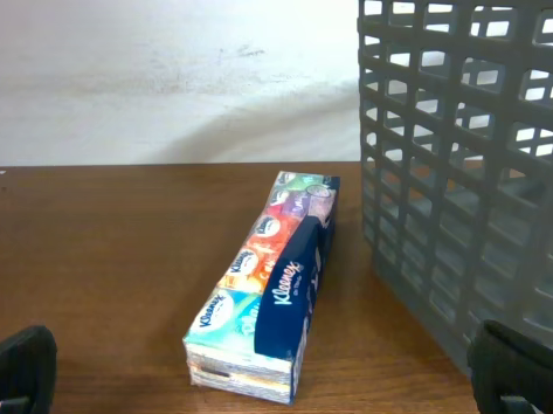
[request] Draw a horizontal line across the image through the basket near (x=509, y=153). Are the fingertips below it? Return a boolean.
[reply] true
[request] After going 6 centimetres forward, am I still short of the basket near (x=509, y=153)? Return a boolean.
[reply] true
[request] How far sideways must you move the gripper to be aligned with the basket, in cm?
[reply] right by 10.7 centimetres
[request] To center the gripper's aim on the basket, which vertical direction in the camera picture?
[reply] up
